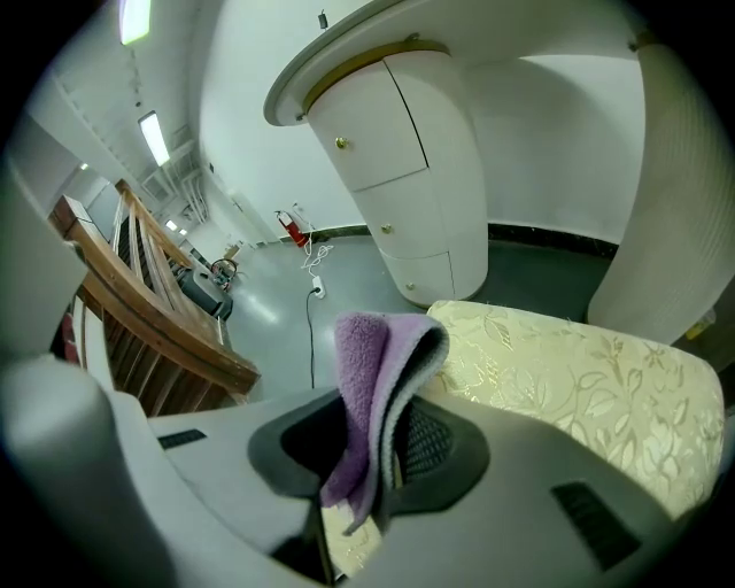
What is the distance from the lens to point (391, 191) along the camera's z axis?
1.116 feet

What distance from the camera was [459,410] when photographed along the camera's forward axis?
0.219 ft

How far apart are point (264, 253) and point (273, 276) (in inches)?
53.75

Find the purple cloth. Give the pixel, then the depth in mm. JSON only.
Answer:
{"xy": [370, 368], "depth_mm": 83}

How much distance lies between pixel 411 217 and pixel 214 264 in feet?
14.62

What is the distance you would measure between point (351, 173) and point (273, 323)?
1072 millimetres

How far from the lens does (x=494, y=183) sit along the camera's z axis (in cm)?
53.9

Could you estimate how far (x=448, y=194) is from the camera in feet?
1.08

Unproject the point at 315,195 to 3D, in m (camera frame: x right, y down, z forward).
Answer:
(-0.454, -0.844, 1.276)

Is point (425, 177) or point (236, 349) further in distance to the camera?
point (236, 349)

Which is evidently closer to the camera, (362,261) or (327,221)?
(362,261)

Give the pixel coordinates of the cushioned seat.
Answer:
[574,379]

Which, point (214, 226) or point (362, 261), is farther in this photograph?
point (214, 226)

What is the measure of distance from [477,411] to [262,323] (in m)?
1.41

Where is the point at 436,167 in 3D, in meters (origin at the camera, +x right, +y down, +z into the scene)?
(0.132, -0.260, 0.284)

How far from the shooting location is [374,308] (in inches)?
31.20

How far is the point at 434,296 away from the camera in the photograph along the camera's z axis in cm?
57.8

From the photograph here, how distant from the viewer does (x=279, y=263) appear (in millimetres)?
1873

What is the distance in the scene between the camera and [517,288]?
53.8 cm
